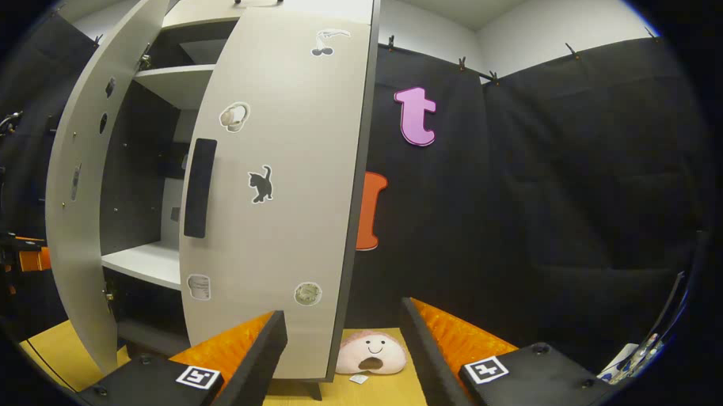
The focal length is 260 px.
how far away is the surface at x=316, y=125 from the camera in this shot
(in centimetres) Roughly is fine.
38 cm or so.
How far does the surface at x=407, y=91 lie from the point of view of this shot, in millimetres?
986 mm, roughly.
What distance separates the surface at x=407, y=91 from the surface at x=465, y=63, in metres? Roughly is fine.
Around 0.54 m.
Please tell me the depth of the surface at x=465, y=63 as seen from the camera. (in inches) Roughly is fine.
Estimated at 45 in.
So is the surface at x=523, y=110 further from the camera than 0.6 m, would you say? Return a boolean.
true
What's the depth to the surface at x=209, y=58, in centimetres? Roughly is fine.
Approximately 52 cm.
